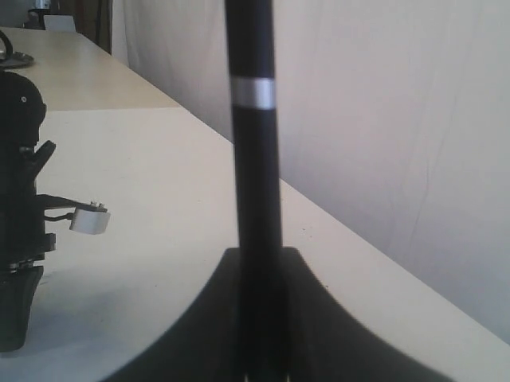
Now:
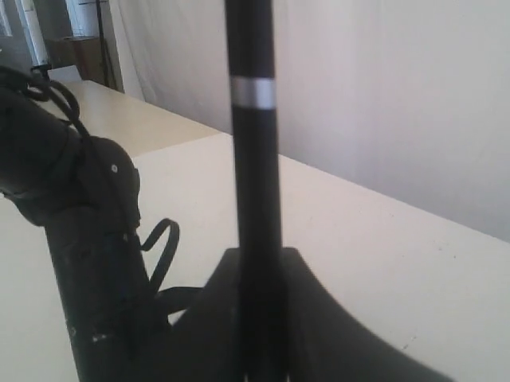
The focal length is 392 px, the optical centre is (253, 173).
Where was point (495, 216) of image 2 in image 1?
[369, 218]
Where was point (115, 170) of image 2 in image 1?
[24, 101]
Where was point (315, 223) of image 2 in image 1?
[220, 193]
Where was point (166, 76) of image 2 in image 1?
[151, 45]
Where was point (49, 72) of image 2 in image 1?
[46, 17]
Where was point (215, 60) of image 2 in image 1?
[193, 40]
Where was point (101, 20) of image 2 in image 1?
out of view
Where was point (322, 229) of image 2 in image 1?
[223, 199]
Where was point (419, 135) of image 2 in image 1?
[330, 142]
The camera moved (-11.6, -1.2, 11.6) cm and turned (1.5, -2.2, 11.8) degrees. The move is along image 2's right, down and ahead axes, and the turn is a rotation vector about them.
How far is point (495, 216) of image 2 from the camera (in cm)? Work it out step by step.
Same point in image 1: (369, 218)
Lens distortion: small
Corrected for the turn = (369, 218) rotated by (-1.5, 2.2, -11.8) degrees = (394, 202)
Disparity in x = 394 - 495 = -101 px
Pixels from centre = 394 - 253 = 141 px
Depth = (focal length · move right - pixels from centre · move ahead) / disparity = (392 · (-11.6) - 141 · 11.6) / (-101) = (-4547.2 - 1635.6) / (-101) = -6182.8 / (-101) = 61.2 cm
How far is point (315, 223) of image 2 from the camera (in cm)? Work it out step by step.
Same point in image 1: (220, 193)
Lens distortion: small
Corrected for the turn = (220, 193) rotated by (-1.5, 2.2, -11.8) degrees = (241, 208)
Disparity in x = 241 - 315 = -74 px
Pixels from centre = 241 - 253 = -12 px
Depth = (focal length · move right - pixels from centre · move ahead) / disparity = (392 · (-11.6) - (-12) · 11.6) / (-74) = (-4547.2 - (-139.2)) / (-74) = -4408 / (-74) = 59.6 cm
